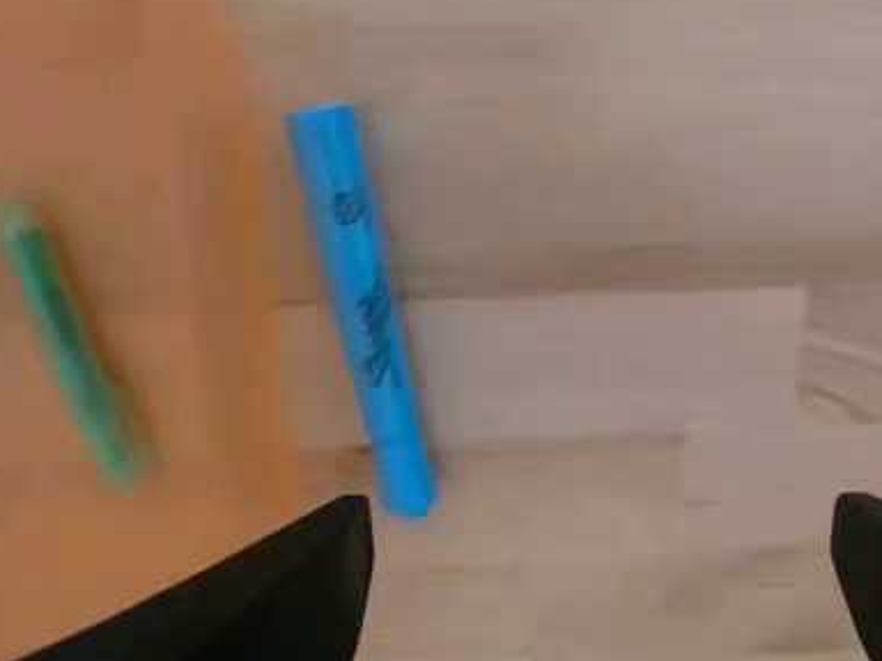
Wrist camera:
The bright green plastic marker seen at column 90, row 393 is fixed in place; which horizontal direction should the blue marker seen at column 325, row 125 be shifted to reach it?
left

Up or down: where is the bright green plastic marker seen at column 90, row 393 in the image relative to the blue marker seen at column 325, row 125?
down

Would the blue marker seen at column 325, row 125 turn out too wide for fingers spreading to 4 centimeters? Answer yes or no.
no

